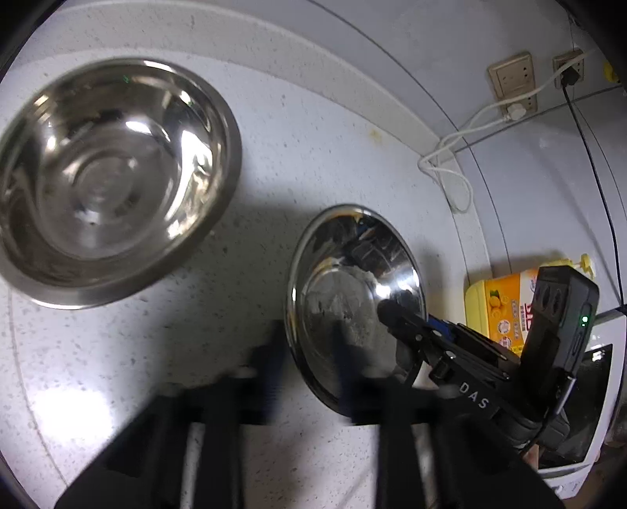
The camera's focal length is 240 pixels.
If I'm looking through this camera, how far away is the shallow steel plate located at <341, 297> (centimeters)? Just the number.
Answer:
15.3
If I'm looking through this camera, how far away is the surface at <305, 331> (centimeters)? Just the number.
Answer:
13.0
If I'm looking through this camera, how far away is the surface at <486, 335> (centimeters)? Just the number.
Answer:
28.7
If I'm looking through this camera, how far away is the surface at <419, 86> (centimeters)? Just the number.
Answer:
21.6
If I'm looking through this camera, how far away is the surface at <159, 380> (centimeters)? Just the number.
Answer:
8.0
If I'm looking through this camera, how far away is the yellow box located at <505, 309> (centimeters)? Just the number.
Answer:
26.8
